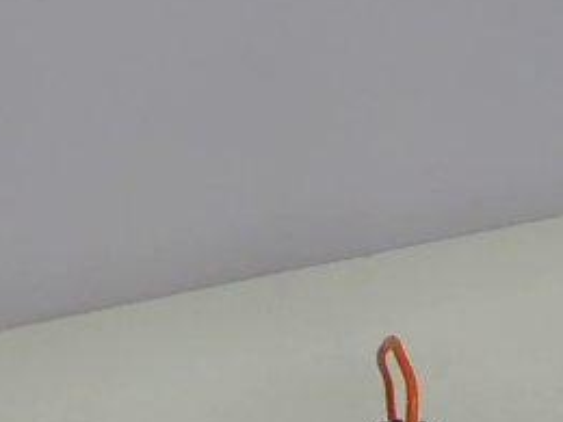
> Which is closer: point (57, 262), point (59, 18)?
point (59, 18)
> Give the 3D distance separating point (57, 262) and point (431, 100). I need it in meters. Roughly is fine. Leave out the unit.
0.35
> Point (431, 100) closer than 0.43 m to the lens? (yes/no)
No
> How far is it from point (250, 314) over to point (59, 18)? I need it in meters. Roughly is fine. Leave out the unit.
0.28
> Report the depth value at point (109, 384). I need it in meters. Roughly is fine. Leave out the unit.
0.68
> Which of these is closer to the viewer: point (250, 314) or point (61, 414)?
point (61, 414)
